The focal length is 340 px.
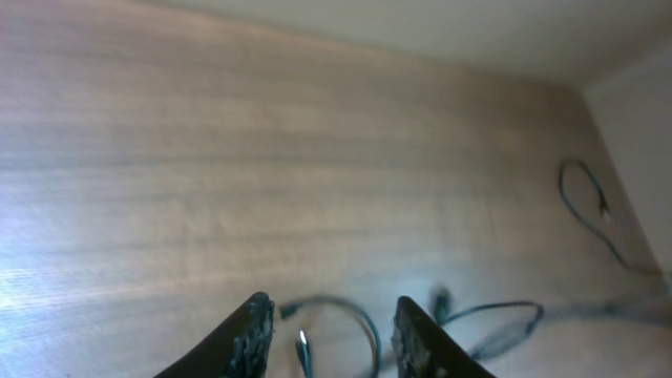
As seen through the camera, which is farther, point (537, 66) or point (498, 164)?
point (537, 66)

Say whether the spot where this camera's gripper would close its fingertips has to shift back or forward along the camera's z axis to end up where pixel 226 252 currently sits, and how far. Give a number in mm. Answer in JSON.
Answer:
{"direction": "forward", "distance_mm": 293}

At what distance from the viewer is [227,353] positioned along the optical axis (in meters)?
0.061

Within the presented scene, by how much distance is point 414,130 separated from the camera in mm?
579

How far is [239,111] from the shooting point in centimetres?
45.8

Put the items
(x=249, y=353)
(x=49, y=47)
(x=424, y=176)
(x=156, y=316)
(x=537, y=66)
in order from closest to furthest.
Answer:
(x=249, y=353) → (x=156, y=316) → (x=49, y=47) → (x=424, y=176) → (x=537, y=66)

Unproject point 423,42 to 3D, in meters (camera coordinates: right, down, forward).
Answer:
(0.160, -0.271, 0.622)

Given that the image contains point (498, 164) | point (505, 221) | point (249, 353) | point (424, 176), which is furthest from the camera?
point (498, 164)

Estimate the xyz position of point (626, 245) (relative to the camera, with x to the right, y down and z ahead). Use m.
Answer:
(0.621, 0.119, 0.721)

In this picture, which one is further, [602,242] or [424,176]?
[602,242]

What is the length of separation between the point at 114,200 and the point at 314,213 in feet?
0.745

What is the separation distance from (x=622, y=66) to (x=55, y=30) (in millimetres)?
1083

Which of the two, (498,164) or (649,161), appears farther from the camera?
(649,161)

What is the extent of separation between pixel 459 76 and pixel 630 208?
52.0 cm

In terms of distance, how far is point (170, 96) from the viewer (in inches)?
16.76

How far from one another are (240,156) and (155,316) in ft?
0.670

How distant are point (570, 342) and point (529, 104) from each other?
488 millimetres

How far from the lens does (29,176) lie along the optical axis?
1.106 ft

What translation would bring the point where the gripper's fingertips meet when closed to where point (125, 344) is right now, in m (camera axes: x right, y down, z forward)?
(-0.201, 0.115, 0.227)

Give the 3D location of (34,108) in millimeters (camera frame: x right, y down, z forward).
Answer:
(-323, -87, 360)

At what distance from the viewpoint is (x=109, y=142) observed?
37.8 cm

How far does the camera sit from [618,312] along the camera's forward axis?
635 mm

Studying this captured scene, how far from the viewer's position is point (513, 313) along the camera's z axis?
53.1 centimetres

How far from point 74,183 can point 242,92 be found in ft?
0.737

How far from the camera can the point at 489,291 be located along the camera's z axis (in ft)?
1.724

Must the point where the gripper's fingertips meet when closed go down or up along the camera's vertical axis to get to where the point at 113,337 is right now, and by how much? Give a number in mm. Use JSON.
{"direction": "down", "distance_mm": 107}

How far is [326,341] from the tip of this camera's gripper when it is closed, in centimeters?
33.8
